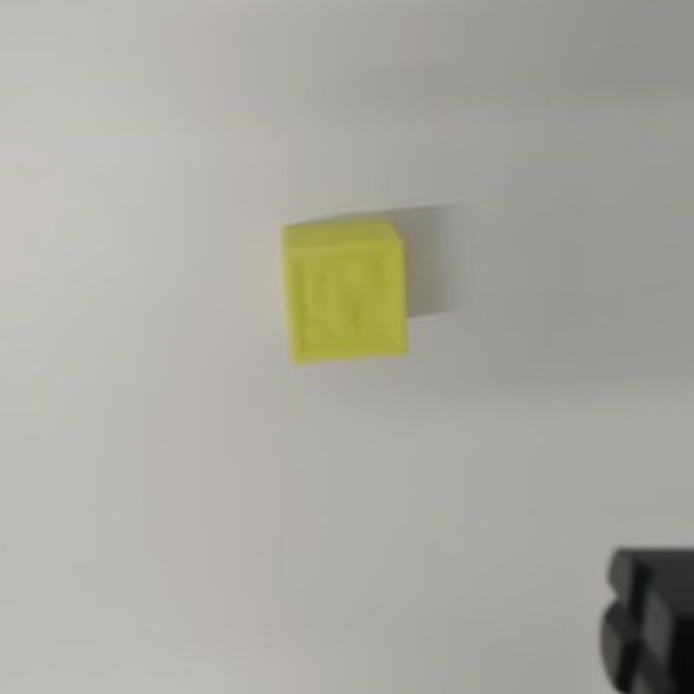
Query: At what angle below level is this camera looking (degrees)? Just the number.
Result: 72
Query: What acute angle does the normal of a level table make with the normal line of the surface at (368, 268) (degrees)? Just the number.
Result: 2
